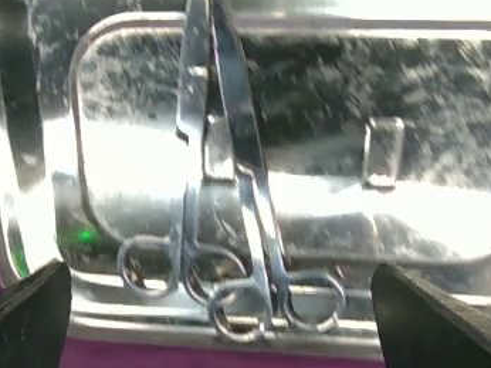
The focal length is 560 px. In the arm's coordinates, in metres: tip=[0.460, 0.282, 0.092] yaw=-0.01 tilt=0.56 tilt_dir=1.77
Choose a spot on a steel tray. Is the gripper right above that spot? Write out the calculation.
Steel tray: pixel (459, 76)
Spot straight below the gripper: (245, 193)
Offset right in the image ~ 0.073 m
Offset up in the image ~ 0.046 m
Image right, in the arm's axes = (cos(yaw), sin(yaw)) = (cos(-0.01), sin(-0.01)) = (1.000, -0.010)
Image up, in the arm's axes = (-sin(yaw), cos(yaw)) = (0.010, 1.000)
Move = offset right * image right + offset up * image up = 0.073 * (1.000, -0.010) + 0.046 * (0.010, 1.000) = (0.073, 0.045) m
Target = tip + move = (0.460, 0.282) + (0.073, 0.045) = (0.533, 0.327) m
Distance to move = sqrt(0.073**2 + 0.045**2) = 0.086 m
Lined up (within 0.02 m)? 0.086 >= 0.02, so no
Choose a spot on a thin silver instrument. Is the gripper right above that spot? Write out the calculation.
Thin silver instrument: pixel (180, 246)
Spot straight below the gripper: (245, 193)
Offset right in the image ~ -0.027 m
Offset up in the image ~ -0.023 m
Image right, in the arm's axes = (cos(yaw), sin(yaw)) = (cos(-0.01), sin(-0.01)) = (1.000, -0.010)
Image up, in the arm's axes = (-sin(yaw), cos(yaw)) = (0.010, 1.000)
Move = offset right * image right + offset up * image up = -0.027 * (1.000, -0.010) + (-0.023) * (0.010, 1.000) = (-0.027, -0.023) m
Target = tip + move = (0.460, 0.282) + (-0.027, -0.023) = (0.433, 0.259) m
Distance to move = sqrt((-0.027)**2 + (-0.023)**2) = 0.035 m
Lined up (within 0.02 m)? 0.035 >= 0.02, so no
